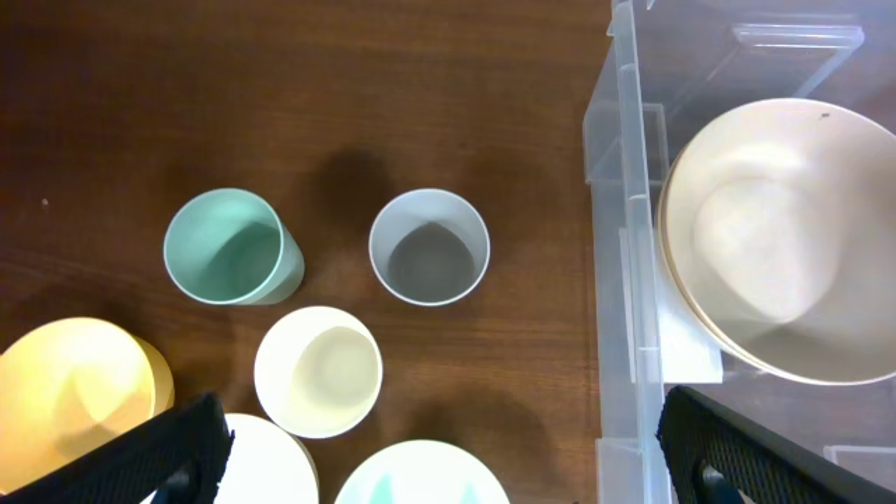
Which way, right or left, should you tell someone standing in front of the camera and facing it to turn so the green cup seen at (234, 261) is straight ahead? -> right
Reading the image line by line, starting at the top like a page of text, which of the pale yellow cup seen at (86, 375) or the white cup seen at (430, 245) comes later? -> the pale yellow cup
Wiping the photo from its left edge toward its right edge, which gets reached sooner, the pale yellow cup seen at (86, 375) or the green cup seen at (234, 261)? -> the pale yellow cup
From the camera's view, to catch the pale yellow cup seen at (86, 375) before it topples sideways into the white cup seen at (430, 245), put the support on its right or left side? -> right
